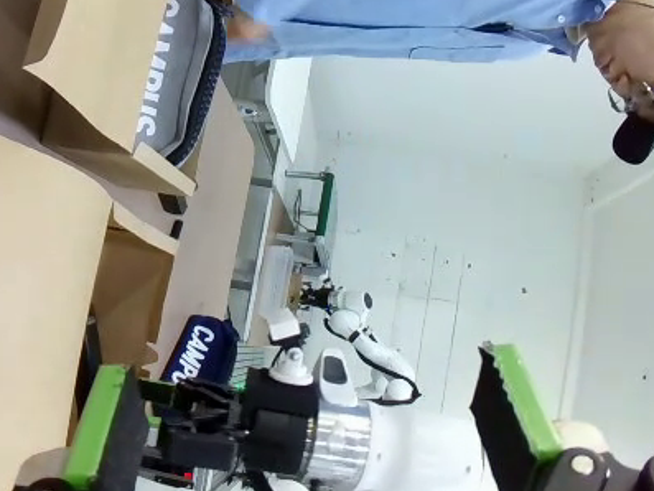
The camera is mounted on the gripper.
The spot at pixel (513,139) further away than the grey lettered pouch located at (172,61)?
Yes.
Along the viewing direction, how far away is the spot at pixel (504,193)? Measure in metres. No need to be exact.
3.74 metres.
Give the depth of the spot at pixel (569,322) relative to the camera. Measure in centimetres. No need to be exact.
368 centimetres.
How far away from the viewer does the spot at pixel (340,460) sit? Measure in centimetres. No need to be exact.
51 centimetres.
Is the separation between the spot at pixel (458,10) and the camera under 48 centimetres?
No.
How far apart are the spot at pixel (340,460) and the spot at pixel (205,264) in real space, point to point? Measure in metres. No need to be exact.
0.58 metres.
